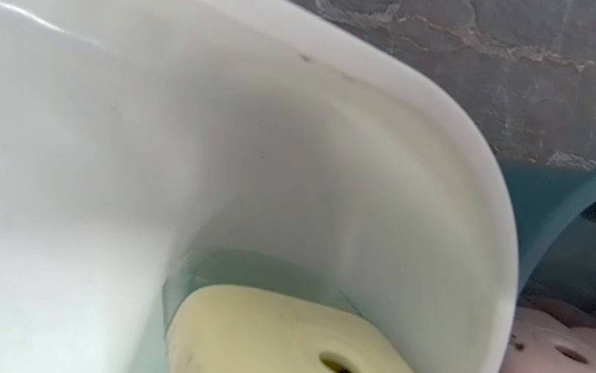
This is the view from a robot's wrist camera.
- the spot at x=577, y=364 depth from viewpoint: 12.1 cm
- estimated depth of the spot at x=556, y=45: 18.2 cm
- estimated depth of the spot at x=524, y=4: 17.3 cm
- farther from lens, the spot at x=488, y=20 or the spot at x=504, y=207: the spot at x=488, y=20
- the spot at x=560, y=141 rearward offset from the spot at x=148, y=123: 5.4 cm
